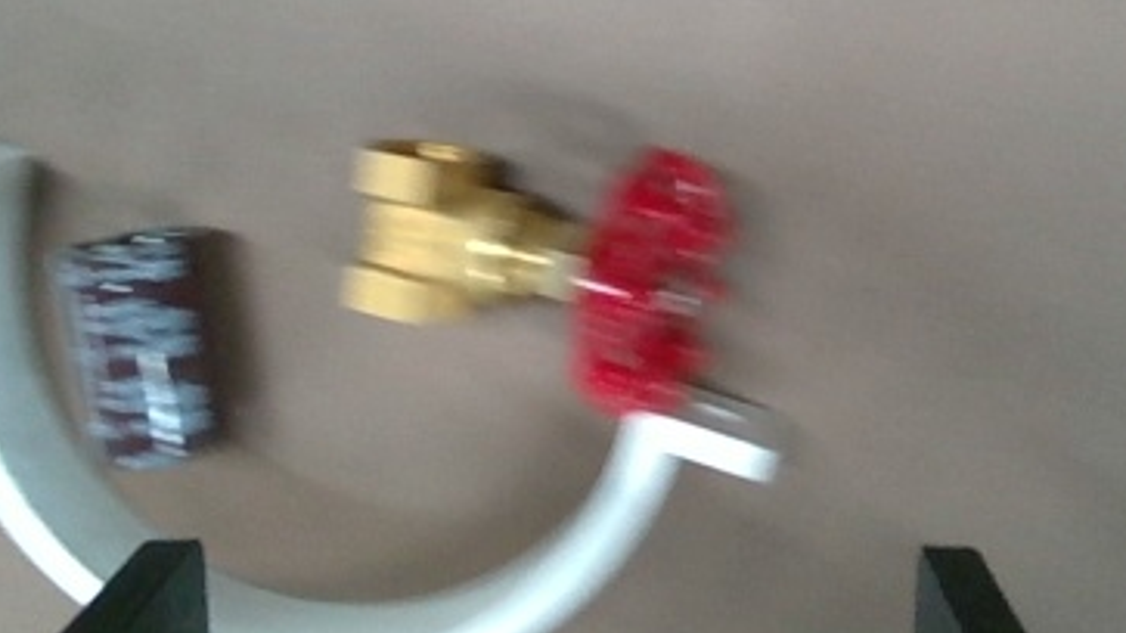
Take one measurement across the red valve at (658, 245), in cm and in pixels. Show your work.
True size ≈ 5.0 cm
Edge pixels: (623, 413), (679, 152)
Size in pixels = √((679 − 623)² + (413 − 152)²) = 267 px
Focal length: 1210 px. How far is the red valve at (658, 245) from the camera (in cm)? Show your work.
Distance = focal length × true size / size in pixels = 1210 × 5.0 / 267 = 22.7 cm
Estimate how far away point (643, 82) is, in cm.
25.2
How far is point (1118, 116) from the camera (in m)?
0.24
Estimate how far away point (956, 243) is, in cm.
24.9
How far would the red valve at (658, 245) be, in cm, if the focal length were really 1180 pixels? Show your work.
Distance = focal length × true size / size in pixels = 1180 × 5.0 / 267 = 22.1 cm
